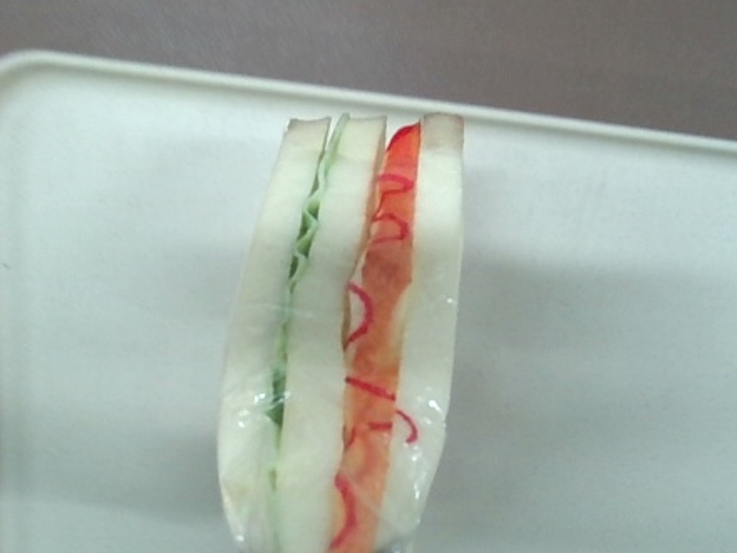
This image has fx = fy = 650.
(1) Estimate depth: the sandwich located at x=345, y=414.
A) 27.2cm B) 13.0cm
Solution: B
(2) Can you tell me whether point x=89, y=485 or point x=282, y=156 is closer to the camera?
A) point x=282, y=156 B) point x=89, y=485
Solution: A
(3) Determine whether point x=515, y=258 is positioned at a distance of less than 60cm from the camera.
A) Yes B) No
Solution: A
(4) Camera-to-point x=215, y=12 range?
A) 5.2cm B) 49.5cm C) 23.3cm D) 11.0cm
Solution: C
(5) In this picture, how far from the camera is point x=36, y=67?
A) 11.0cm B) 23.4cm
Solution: B
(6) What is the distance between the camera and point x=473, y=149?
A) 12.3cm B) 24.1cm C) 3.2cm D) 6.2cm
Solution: B
